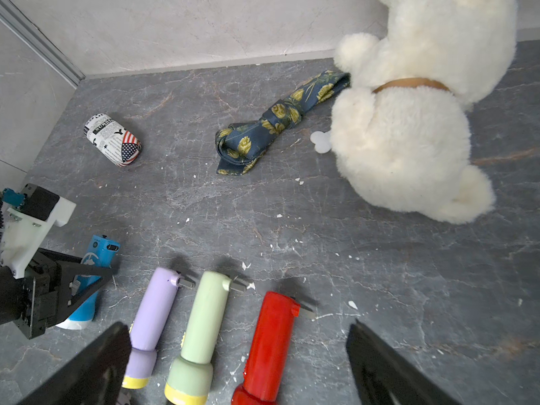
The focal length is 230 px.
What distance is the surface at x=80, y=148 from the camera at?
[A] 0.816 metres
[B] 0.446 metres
B
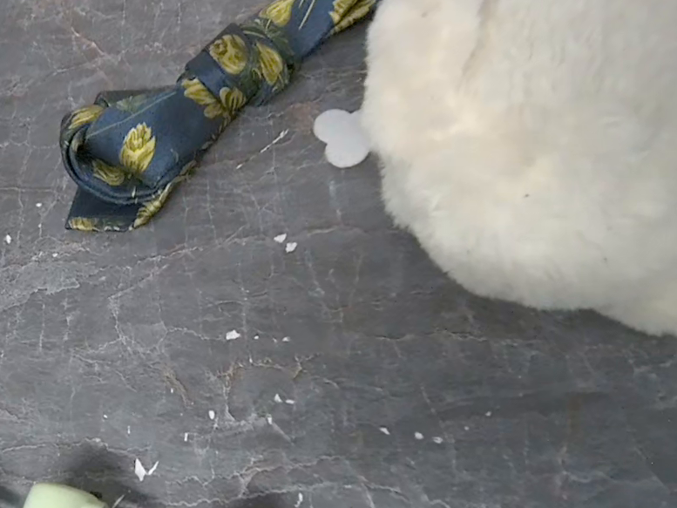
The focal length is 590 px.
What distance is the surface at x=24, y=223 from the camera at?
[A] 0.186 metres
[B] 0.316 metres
B
